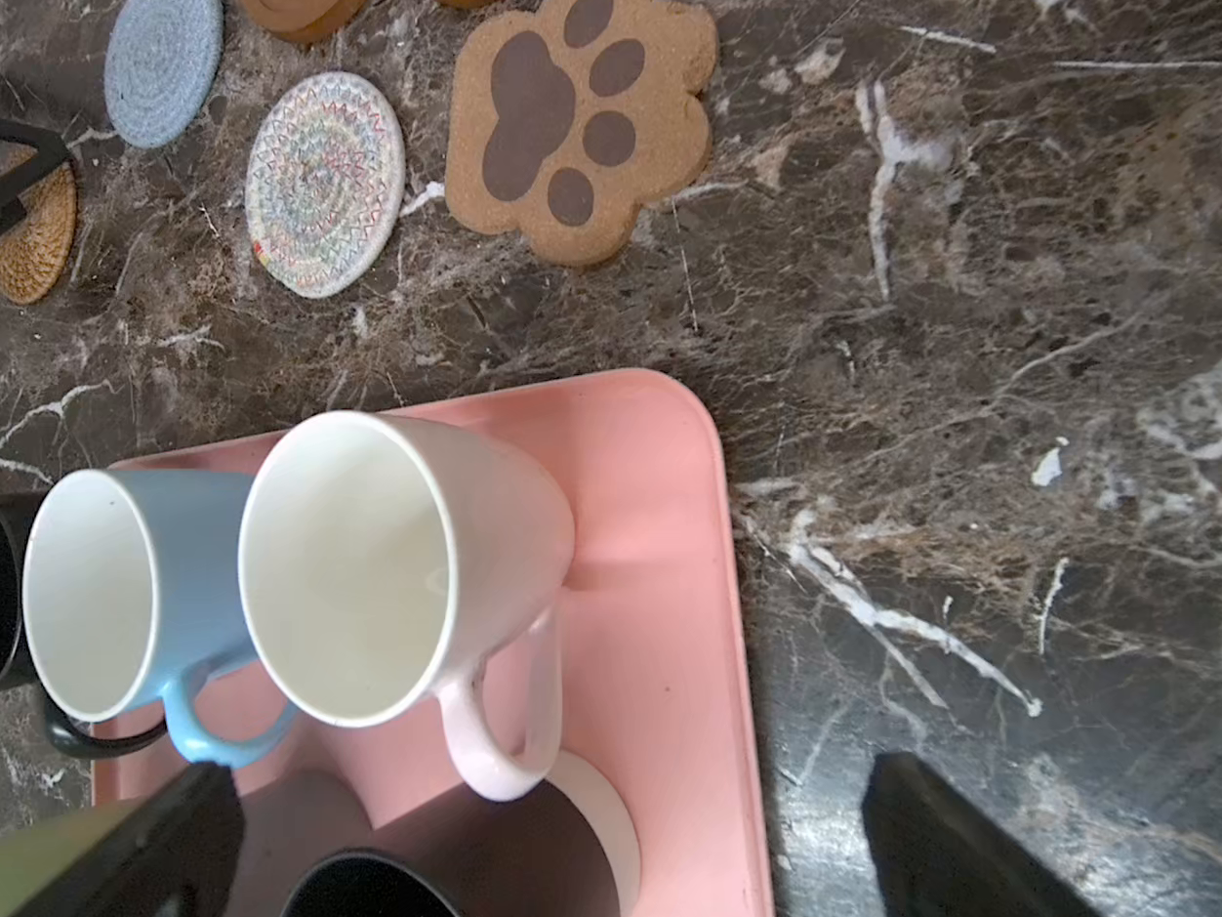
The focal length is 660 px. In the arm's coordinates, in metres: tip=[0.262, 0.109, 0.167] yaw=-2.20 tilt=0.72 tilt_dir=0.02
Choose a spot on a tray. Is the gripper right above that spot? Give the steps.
Tray: at (672, 649)
Going straight down, the gripper lands at: (754, 607)
Offset right in the picture ≈ -0.030 m
Offset up in the picture ≈ -0.015 m
Picture right, in the arm's axes = (cos(yaw), sin(yaw)) = (cos(-2.20), sin(-2.20)) = (-0.589, -0.808)
Picture up, in the arm's axes = (-sin(yaw), cos(yaw)) = (0.808, -0.589)
Move = offset right × picture right + offset up × picture up = -0.030 × (-0.589, -0.808) + (-0.015) × (0.808, -0.589) = (0.006, 0.033) m
New position = tip + move = (0.262, 0.109) + (0.006, 0.033) = (0.268, 0.142) m
Length of the move = √(0.006² + 0.033²) = 0.034 m
Lined up (within 0.02 m)? 0.034 ≥ 0.02, so no
